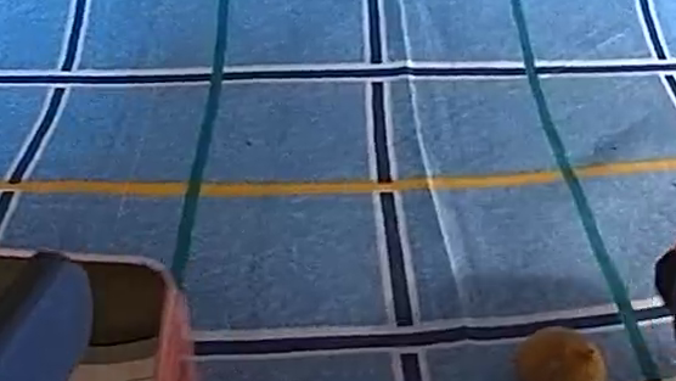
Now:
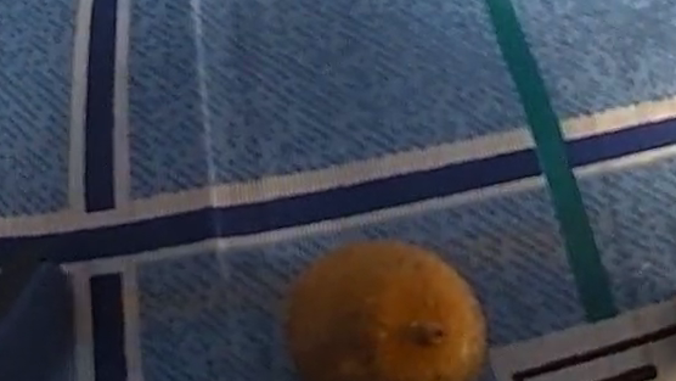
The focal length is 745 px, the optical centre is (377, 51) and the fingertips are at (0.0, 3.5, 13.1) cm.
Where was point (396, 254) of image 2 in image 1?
[568, 335]
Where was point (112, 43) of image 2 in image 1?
[400, 252]
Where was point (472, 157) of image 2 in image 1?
[589, 314]
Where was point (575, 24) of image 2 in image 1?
[638, 259]
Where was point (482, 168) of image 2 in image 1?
[594, 319]
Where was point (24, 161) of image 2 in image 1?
[359, 302]
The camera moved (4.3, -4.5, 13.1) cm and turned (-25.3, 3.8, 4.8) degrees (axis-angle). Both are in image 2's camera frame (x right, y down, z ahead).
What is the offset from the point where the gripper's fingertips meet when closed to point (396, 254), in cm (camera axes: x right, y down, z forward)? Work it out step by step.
Match in image 1: (568, 335)
Lens distortion: too large to triangulate
Depth ~ 9.6 cm
Right of the camera = (x - centre x) * depth / focal length = (396 - 377) * 9.6 / 745 = 0.2 cm
Down from the camera = (y - centre y) * depth / focal length = (254 - 51) * 9.6 / 745 = 2.6 cm
Offset = (right, down, depth) - fingertips = (0.2, 2.6, 9.6) - (0.0, 3.5, 13.1) = (0.2, -0.9, -3.5) cm
Between the fingers? maybe
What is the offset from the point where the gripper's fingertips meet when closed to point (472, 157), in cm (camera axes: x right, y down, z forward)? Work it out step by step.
Match in image 1: (589, 314)
Lens distortion: too large to triangulate
Depth ~ 12.5 cm
Right of the camera = (x - centre x) * depth / focal length = (472 - 377) * 12.5 / 745 = 1.6 cm
Down from the camera = (y - centre y) * depth / focal length = (157 - 51) * 12.5 / 745 = 1.8 cm
Offset = (right, down, depth) - fingertips = (1.6, 1.8, 12.5) - (0.0, 3.5, 13.1) = (1.6, -1.7, -0.6) cm
Between the fingers? maybe
